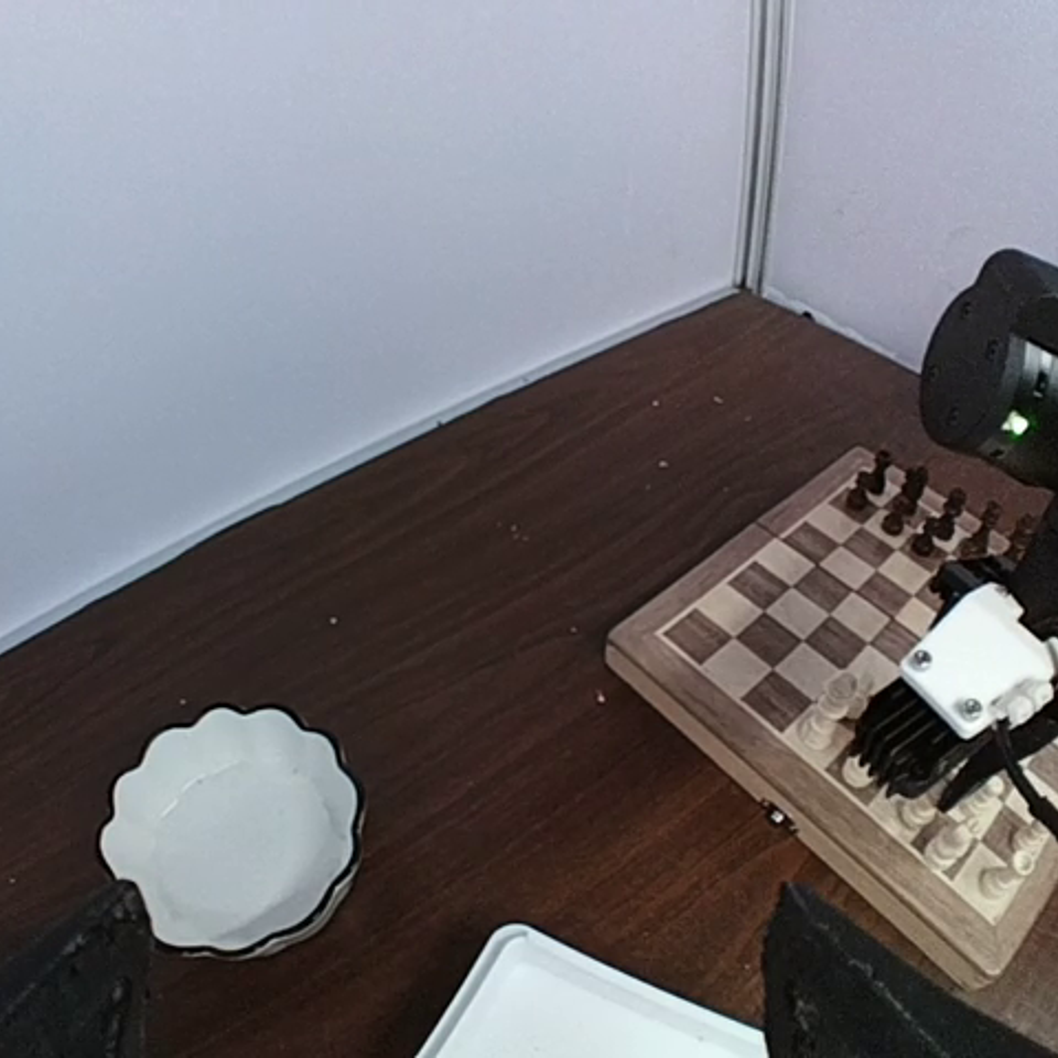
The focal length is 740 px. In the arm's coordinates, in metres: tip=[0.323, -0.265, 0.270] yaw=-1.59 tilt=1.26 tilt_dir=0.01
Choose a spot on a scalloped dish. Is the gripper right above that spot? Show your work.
Scalloped dish: pixel (232, 829)
Spot straight below the gripper: below the image
Error right in the image ≈ -0.144 m
Error up in the image ≈ 0.139 m
Image right, in the arm's axes = (cos(yaw), sin(yaw)) = (cos(-1.59), sin(-1.59)) = (-0.019, -1.000)
Image up, in the arm's axes = (-sin(yaw), cos(yaw)) = (1.000, -0.019)
Move = error right × image right + error up × image up = -0.144 × (-0.019, -1.000) + 0.139 × (1.000, -0.019) = (0.142, 0.141) m
Target = tip + move = (0.323, -0.265) + (0.142, 0.141) = (0.465, -0.124) m
Length of the move = √(0.142² + 0.141²) = 0.200 m
Lined up (within 0.02 m)? 0.200 ≥ 0.02, so no
